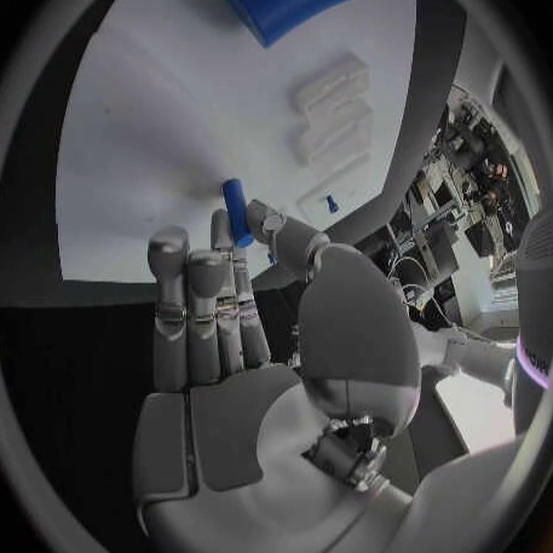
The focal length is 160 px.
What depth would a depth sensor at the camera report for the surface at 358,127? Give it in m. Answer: 0.121
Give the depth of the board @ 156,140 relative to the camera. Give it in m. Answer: 0.072
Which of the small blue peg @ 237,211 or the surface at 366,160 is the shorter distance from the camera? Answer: small blue peg @ 237,211
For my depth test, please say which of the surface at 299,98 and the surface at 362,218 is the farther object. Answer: surface at 362,218
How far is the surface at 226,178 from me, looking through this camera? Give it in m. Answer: 0.129
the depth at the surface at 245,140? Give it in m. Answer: 0.105
